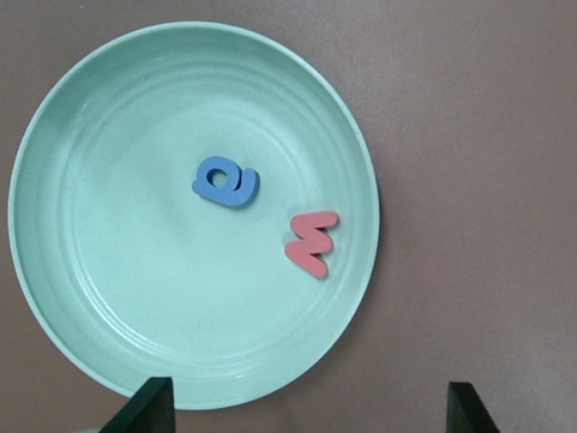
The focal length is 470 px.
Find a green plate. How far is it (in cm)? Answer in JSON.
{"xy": [97, 331], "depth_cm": 25.8}
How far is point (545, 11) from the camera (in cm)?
24.4
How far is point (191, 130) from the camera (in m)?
0.260
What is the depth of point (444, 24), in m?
0.250
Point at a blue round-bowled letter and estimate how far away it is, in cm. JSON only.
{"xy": [227, 182], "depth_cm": 25.2}
